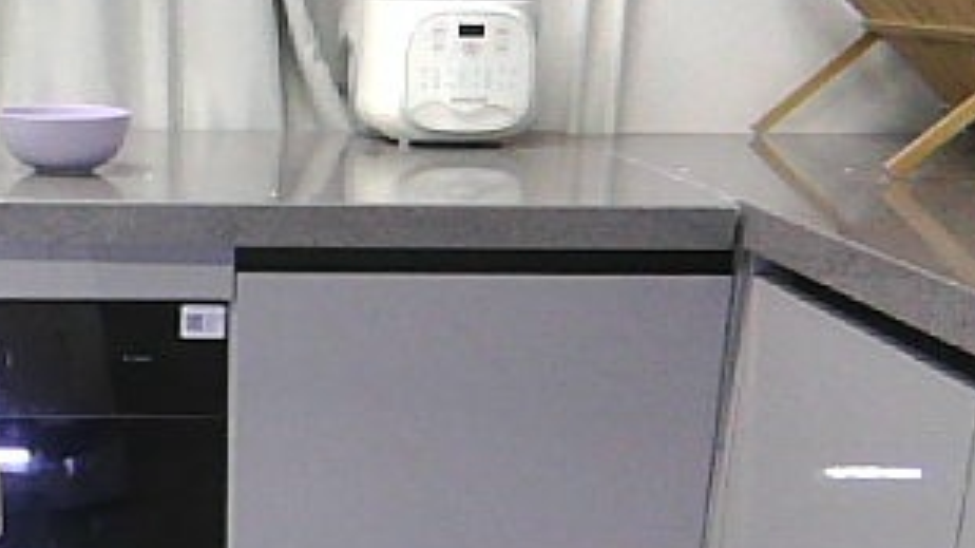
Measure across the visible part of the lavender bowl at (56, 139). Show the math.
True span ≈ 11.4 cm
Opposite edges: (4, 139), (121, 139)
Span in pixels = 121 - 4 = 117 px
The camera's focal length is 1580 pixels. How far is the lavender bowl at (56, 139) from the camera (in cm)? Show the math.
Depth = focal length × true span / span in pixels = 1580 × 11.4 / 117 = 153.9 cm
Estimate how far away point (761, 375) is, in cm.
142.0
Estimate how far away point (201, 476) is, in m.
1.434
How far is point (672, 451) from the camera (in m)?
1.516
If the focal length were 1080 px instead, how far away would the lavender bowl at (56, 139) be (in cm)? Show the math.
Depth = focal length × true span / span in pixels = 1080 × 11.4 / 117 = 105.2 cm
